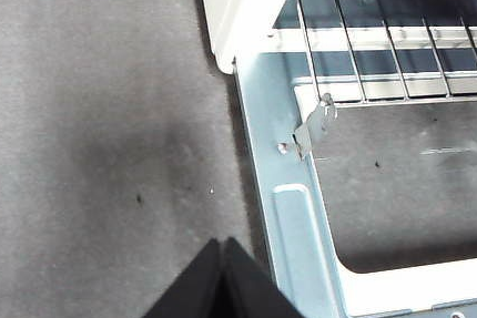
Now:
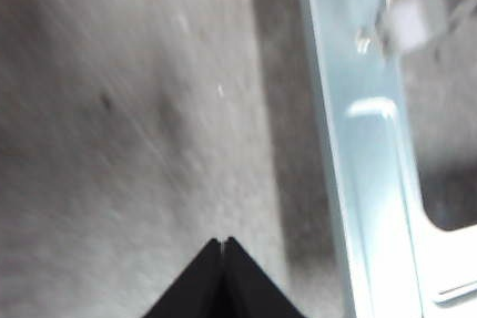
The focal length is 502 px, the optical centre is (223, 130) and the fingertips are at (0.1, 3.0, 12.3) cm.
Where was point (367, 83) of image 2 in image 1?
[288, 173]
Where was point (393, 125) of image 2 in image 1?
[308, 199]
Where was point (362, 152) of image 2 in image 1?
[285, 214]
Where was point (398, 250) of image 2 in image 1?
[316, 280]
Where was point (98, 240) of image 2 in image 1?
[131, 285]
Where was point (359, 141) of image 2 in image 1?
[283, 207]
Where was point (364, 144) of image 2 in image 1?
[287, 209]
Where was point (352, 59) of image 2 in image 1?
[276, 159]
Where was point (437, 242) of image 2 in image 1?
[350, 279]
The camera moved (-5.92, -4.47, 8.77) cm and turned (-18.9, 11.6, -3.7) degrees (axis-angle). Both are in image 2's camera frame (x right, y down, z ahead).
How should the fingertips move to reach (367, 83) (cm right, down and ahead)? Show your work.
Match in image 1: (288, 173)
Lens distortion: small
Corrected for the turn = (288, 173) rotated by (18.9, -11.6, 3.7) degrees = (188, 5)
Shift in x = 188 - 367 = -179 px
Pixels from centre = 188 - 223 = -35 px
Depth = (focal length * move right - pixels from centre * move ahead) / shift = (502 * (-5.92) - (-35) * 8.77) / (-179) = (-2971.84 - (-306.95)) / (-179) = -2664.89 / (-179) = 14.9 cm
Right of the camera = (x - centre x) * depth / focal length = (367 - 223) * 14.9 / 502 = 4.3 cm
Down from the camera = (y - centre y) * depth / focal length = (83 - 130) * 14.9 / 502 = -1.4 cm
From the fingertips = (right, down, depth) - fingertips = (4.3, -1.4, 14.9) - (0.1, 3.0, 12.3) = (4.2, -4.4, 2.6) cm
Between the fingers? no
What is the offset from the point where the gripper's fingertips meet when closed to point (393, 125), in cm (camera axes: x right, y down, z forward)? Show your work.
Match in image 1: (308, 199)
Lens distortion: small
Corrected for the turn = (308, 199) rotated by (18.9, -11.6, 3.7) degrees = (206, 34)
Shift in x = 206 - 393 = -187 px
Pixels from centre = 206 - 223 = -17 px
Depth = (focal length * move right - pixels from centre * move ahead) / shift = (502 * (-5.92) - (-17) * 8.77) / (-187) = (-2971.84 - (-149.09)) / (-187) = -2822.75 / (-187) = 15.1 cm
Right of the camera = (x - centre x) * depth / focal length = (393 - 223) * 15.1 / 502 = 5.1 cm
Down from the camera = (y - centre y) * depth / focal length = (125 - 130) * 15.1 / 502 = -0.2 cm
From the fingertips = (right, down, depth) - fingertips = (5.1, -0.2, 15.1) - (0.1, 3.0, 12.3) = (5.0, -3.2, 2.8) cm
Between the fingers? no
